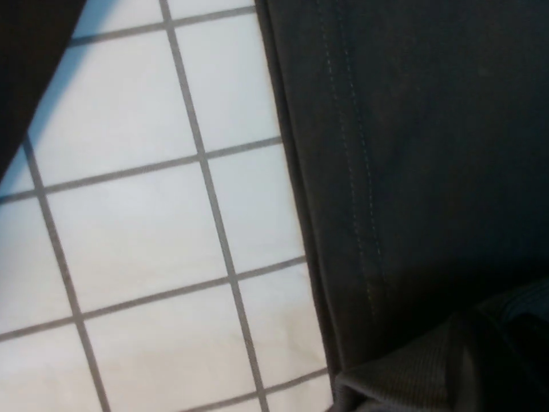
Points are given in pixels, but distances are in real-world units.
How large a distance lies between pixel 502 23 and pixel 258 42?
7.7 centimetres

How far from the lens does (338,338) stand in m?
0.162

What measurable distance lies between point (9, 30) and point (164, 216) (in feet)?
0.207

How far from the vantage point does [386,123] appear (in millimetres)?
158

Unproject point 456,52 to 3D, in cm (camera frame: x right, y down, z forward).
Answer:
(5.6, -4.7, 15.7)

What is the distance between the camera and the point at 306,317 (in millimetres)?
161

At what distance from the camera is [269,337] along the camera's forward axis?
0.527 feet

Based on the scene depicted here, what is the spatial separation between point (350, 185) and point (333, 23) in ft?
0.156

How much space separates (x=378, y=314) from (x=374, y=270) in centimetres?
1.4

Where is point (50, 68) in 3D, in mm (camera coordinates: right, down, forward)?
(-61, -37, 145)

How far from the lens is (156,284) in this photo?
6.11 inches

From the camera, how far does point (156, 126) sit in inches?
5.91

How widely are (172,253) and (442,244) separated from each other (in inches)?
3.33

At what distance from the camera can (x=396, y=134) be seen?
6.24 inches

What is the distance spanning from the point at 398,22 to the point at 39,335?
5.49 inches

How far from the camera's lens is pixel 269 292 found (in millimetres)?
159

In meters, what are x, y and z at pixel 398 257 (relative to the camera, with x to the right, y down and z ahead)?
(0.040, 0.016, 0.162)

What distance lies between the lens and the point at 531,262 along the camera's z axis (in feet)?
0.553
